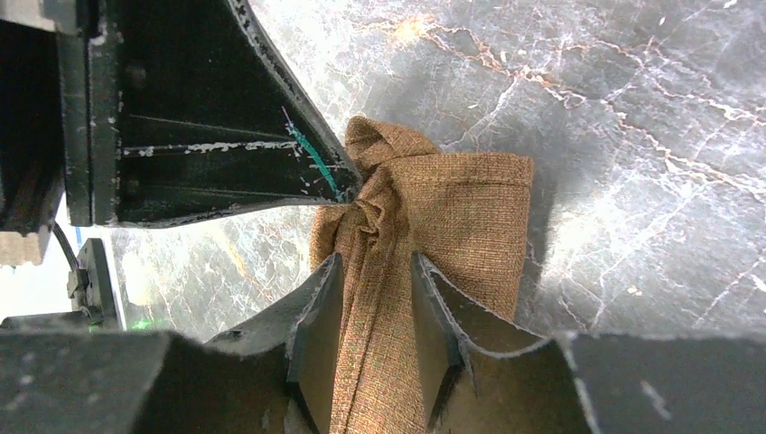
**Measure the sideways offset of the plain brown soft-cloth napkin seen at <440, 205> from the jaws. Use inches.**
0.9 inches right

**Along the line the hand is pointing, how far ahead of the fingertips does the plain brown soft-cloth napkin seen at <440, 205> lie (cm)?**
approx. 0.9 centimeters

